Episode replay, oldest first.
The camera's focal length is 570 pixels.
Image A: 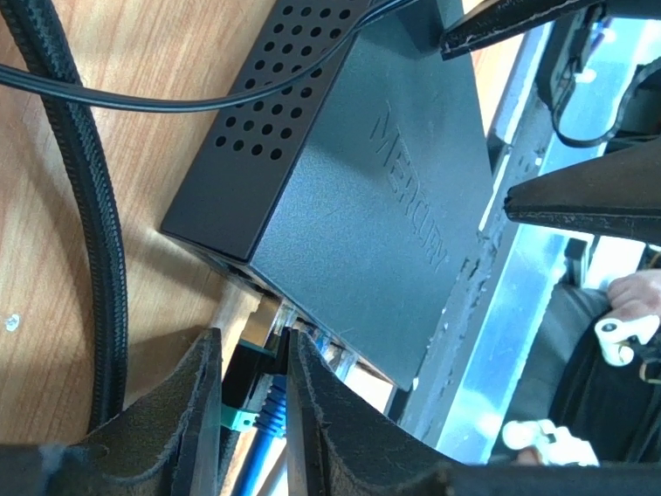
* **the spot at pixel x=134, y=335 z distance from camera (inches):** 4.8
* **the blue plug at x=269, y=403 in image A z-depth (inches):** 5.5
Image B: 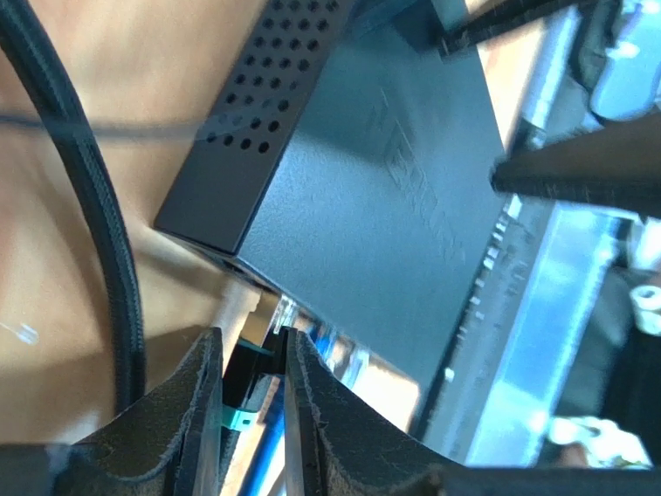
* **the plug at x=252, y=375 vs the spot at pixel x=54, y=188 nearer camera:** spot at pixel x=54, y=188
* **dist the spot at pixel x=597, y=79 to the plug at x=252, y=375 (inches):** 15.0
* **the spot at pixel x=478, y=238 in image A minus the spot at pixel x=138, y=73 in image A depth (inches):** 10.6
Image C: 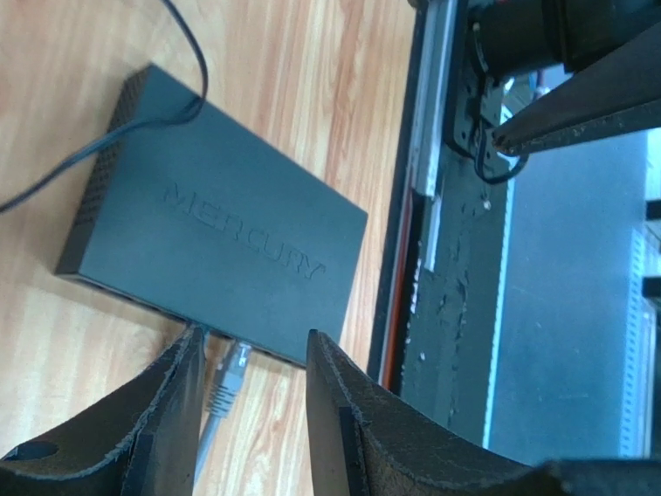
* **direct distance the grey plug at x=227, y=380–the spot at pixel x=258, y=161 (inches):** 4.3
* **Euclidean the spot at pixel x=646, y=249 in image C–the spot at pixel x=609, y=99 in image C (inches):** 30.0
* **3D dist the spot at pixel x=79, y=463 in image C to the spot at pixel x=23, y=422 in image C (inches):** 7.3
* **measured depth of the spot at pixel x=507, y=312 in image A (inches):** 22.0
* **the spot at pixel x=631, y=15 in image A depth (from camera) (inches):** 16.2
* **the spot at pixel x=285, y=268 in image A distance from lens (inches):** 4.8
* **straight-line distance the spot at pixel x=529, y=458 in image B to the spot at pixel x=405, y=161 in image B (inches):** 29.7
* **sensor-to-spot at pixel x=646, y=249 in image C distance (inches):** 32.7
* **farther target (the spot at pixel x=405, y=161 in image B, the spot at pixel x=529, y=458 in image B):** spot at pixel x=529, y=458 in image B
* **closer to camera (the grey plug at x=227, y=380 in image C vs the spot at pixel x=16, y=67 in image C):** spot at pixel x=16, y=67 in image C
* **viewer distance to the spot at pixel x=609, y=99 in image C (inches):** 6.3
